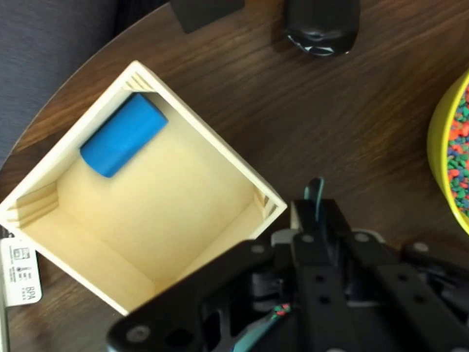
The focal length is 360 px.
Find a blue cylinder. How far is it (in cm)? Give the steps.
Pixel: (124, 134)
Edge pixels: (90, 167), (153, 104)
Size in the image = √((153 − 90)² + (167 − 104)²) = 89 px
Real size ≈ 7.0 cm
Depth = focal length × real size / size in the image = 360 × 7.0 / 89 = 28.3 cm
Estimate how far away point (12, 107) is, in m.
0.868
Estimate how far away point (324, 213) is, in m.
0.153
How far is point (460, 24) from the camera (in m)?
0.295
